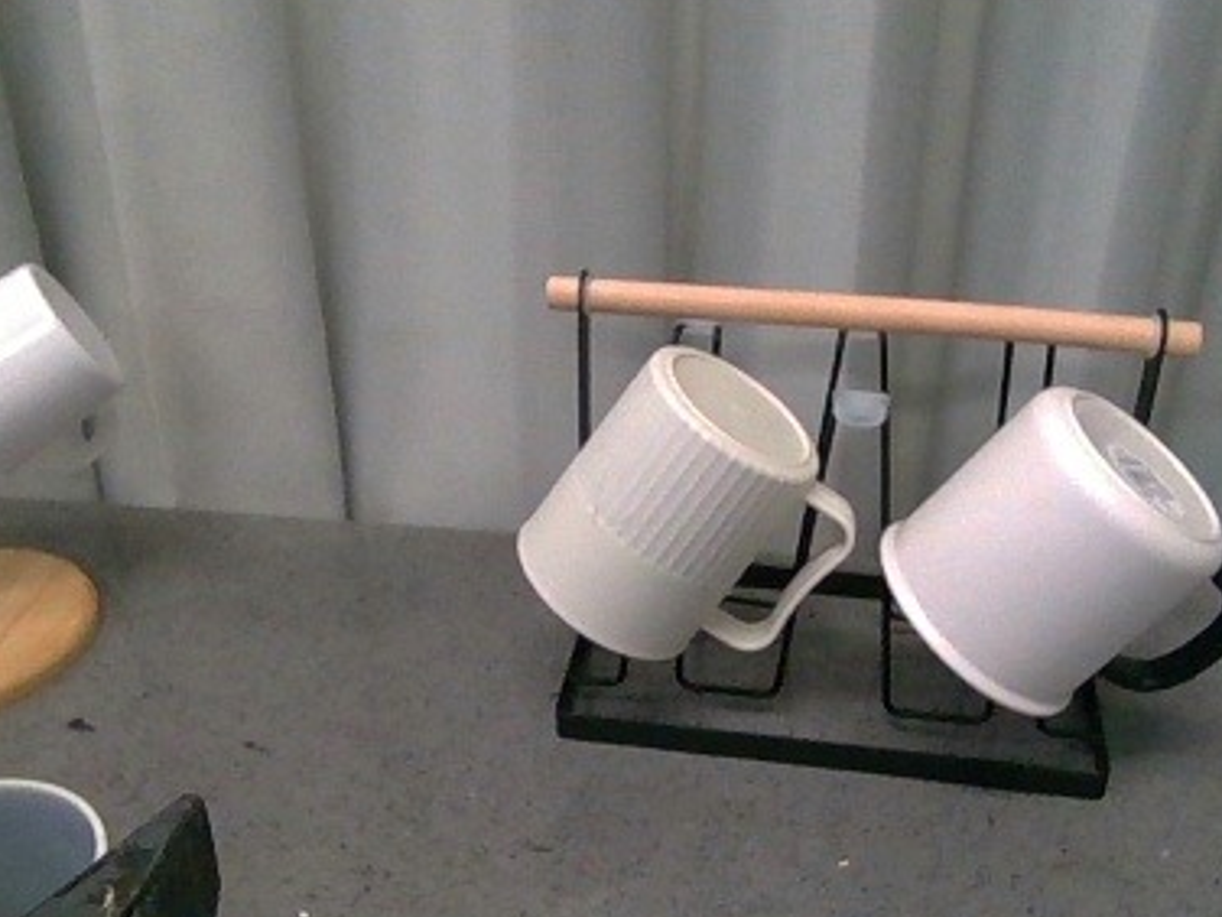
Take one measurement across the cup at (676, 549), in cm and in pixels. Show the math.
Actual size ≈ 11.5 cm
Opposite edges: (602, 646), (786, 406)
Apparent size = √((786 - 602)² + (646 - 406)²) = 302 px
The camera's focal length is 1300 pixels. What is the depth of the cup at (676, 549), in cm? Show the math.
Distance = focal length × actual size / apparent size = 1300 × 11.5 / 302 = 49.5 cm
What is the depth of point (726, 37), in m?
0.573
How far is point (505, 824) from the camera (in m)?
0.501
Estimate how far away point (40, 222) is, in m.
0.650
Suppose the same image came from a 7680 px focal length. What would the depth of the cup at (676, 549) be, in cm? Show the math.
Distance = focal length × actual size / apparent size = 7680 × 11.5 / 302 = 292.5 cm
